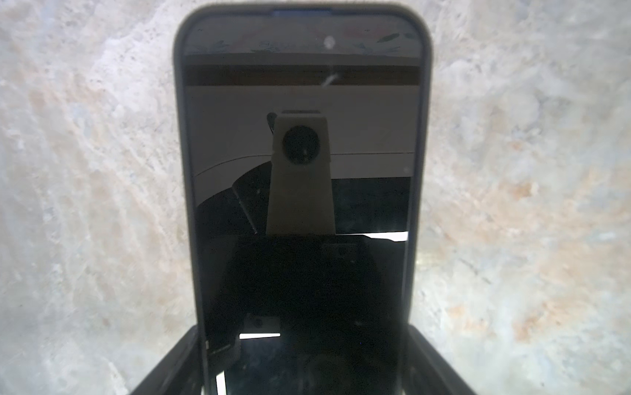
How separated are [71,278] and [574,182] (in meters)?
0.244

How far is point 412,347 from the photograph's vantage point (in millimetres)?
82

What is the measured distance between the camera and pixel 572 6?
10.4 cm

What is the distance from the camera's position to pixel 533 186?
0.376ft

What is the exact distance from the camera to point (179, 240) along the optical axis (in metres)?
0.119

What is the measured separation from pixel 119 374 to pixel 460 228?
0.191 m

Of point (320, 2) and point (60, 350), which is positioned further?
point (60, 350)

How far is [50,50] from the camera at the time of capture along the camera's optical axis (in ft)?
0.350

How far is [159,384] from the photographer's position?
6.4 centimetres

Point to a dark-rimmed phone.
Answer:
(299, 167)

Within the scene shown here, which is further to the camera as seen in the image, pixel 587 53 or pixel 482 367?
pixel 482 367

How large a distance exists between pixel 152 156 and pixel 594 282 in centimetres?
21.2

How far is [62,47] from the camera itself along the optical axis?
10.6 centimetres

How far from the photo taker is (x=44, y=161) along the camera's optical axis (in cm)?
11.4

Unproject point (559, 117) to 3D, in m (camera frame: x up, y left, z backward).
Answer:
(0.031, -0.102, -0.110)

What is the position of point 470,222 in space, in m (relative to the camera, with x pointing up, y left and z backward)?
(-0.011, -0.070, -0.117)

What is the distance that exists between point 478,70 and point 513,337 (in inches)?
4.63
